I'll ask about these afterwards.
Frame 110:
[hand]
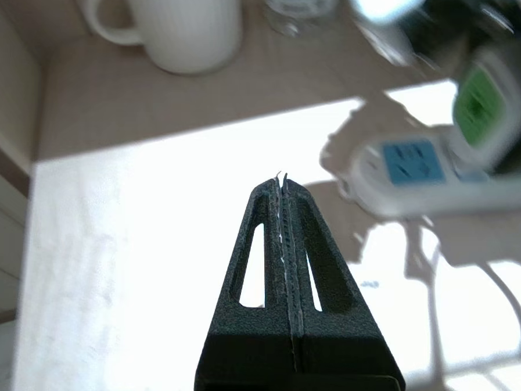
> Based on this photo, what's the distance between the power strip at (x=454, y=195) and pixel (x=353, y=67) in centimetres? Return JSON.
{"value_cm": 16.3}
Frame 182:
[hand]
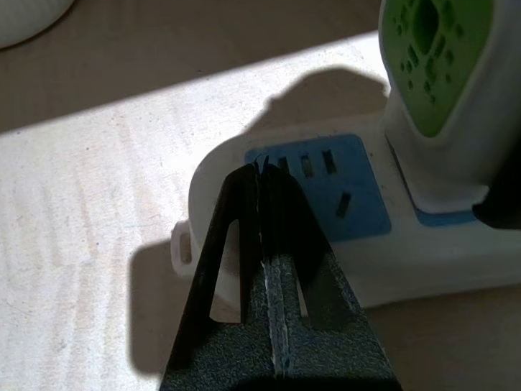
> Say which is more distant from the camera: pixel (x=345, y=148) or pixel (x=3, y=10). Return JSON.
{"value": "pixel (x=3, y=10)"}
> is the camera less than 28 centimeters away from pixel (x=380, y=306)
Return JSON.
{"value": true}
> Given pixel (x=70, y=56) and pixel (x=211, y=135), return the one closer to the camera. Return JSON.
{"value": "pixel (x=211, y=135)"}
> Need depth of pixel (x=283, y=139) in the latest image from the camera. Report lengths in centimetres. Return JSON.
{"value_cm": 14.7}
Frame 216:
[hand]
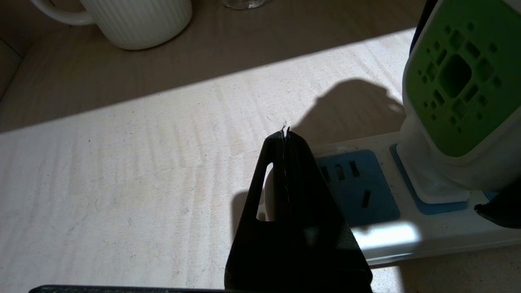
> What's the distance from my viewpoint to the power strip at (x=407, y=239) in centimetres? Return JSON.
{"value_cm": 11.0}
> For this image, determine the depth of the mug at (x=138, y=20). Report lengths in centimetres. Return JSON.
{"value_cm": 24.6}
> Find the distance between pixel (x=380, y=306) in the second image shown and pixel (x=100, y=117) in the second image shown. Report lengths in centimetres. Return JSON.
{"value_cm": 15.2}
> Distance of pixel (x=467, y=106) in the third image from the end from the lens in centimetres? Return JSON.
{"value_cm": 22.0}
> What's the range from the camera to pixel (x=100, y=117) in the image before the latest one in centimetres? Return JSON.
{"value_cm": 22.0}
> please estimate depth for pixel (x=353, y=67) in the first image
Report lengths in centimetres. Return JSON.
{"value_cm": 36.2}
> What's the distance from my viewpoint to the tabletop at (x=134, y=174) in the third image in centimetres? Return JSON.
{"value_cm": 18.8}
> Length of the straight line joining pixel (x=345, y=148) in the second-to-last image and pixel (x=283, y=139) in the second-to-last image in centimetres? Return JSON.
{"value_cm": 1.9}
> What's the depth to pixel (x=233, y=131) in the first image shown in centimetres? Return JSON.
{"value_cm": 32.6}
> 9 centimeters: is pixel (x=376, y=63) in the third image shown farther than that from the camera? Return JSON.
{"value": true}
